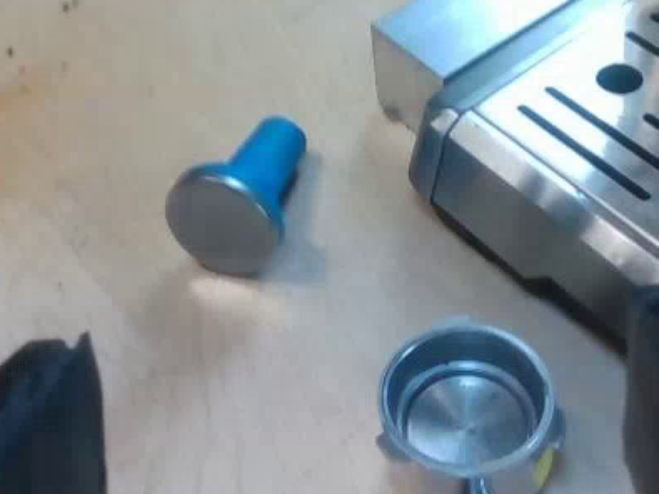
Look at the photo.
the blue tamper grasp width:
4.1cm
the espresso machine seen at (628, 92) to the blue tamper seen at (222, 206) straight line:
16.9cm
